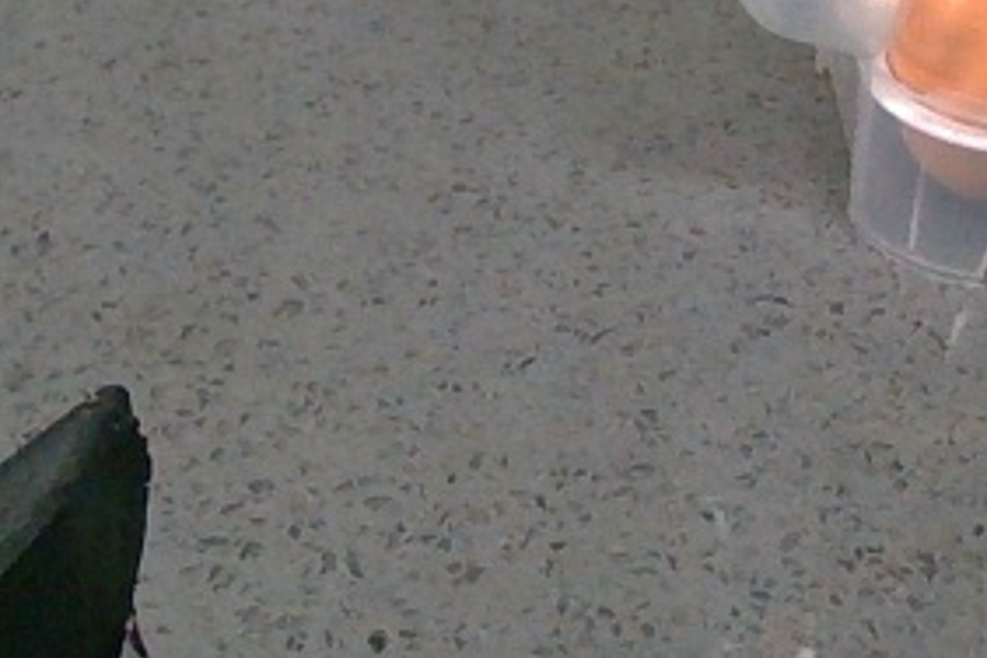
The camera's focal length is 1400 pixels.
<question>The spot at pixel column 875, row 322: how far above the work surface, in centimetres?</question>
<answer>It's 0.0 cm up.</answer>
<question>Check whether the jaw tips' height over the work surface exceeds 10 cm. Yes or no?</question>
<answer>no</answer>
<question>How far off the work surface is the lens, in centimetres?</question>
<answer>It's 15.4 cm up.</answer>
